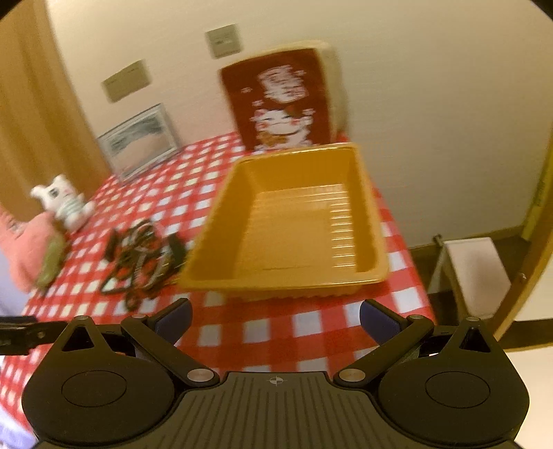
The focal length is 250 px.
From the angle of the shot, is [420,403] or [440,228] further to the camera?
[440,228]

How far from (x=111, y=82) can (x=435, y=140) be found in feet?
3.681

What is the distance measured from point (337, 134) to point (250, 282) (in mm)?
443

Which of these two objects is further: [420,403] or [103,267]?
[103,267]

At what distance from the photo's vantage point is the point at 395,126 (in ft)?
2.374

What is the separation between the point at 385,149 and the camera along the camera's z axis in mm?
786

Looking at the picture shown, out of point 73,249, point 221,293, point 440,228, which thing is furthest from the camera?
point 440,228

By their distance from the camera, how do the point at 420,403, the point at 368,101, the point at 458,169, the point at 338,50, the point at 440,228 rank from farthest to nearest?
the point at 440,228
the point at 458,169
the point at 368,101
the point at 338,50
the point at 420,403

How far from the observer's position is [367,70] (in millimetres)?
604

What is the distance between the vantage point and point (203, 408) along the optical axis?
44mm

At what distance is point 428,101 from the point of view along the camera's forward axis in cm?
64.7

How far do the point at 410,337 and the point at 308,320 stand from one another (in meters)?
0.195

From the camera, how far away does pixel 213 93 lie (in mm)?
657

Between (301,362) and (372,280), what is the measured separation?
10.3 centimetres

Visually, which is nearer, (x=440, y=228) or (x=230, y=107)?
(x=230, y=107)

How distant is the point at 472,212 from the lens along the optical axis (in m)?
0.959

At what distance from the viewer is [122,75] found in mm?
580

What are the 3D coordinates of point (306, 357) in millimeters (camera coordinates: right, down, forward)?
(31, 115, 229)

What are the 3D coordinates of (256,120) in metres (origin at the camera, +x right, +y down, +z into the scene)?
(-0.041, -0.266, 0.535)

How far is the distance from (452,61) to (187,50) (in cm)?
82.4

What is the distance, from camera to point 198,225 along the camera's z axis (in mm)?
434

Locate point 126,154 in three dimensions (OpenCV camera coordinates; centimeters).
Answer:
(-43.1, -24.5, 63.3)

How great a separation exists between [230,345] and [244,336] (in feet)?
0.059
